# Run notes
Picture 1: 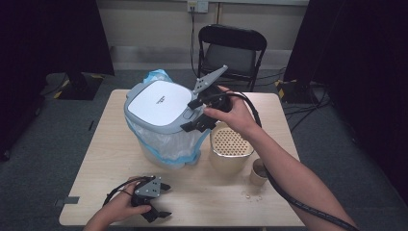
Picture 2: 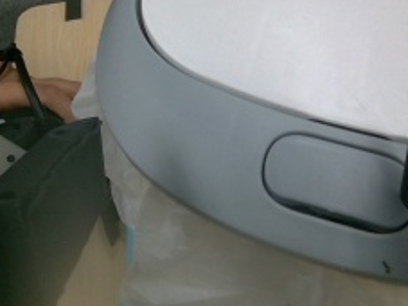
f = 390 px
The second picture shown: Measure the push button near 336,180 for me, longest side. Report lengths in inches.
1.4 inches.

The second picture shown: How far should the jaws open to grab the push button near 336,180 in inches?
0.8 inches.

